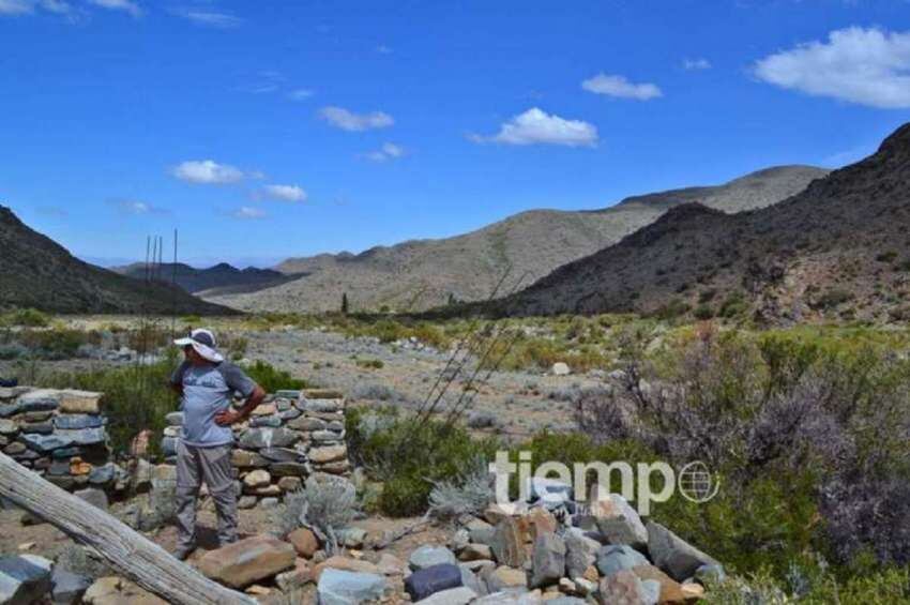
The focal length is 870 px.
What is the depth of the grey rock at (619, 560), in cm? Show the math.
Edges: (596, 567), (644, 555)
Physical size ≈ 33.2 cm
Size in the image = √((644 − 596)² + (567 − 555)²) = 49 px
Depth = focal length × physical size ÷ size in the image = 870 × 33.2 ÷ 49 = 589.5 cm
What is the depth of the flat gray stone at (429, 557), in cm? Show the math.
Edges: (408, 561), (454, 554)
Physical size ≈ 34.2 cm
Size in the image = √((454 − 408)² + (561 − 554)²) = 47 px
Depth = focal length × physical size ÷ size in the image = 870 × 34.2 ÷ 47 = 633.1 cm
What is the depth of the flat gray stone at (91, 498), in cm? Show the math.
Edges: (73, 491), (108, 509)
Physical size ≈ 40.6 cm
Size in the image = √((108 − 73)² + (509 − 491)²) = 39 px
Depth = focal length × physical size ÷ size in the image = 870 × 40.6 ÷ 39 = 905.7 cm
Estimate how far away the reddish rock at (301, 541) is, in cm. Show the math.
Edges: (292, 530), (313, 556)
Physical size ≈ 28.4 cm
Size in the image = √((313 − 292)² + (556 − 530)²) = 33 px
Depth = focal length × physical size ÷ size in the image = 870 × 28.4 ÷ 33 = 748.7 cm
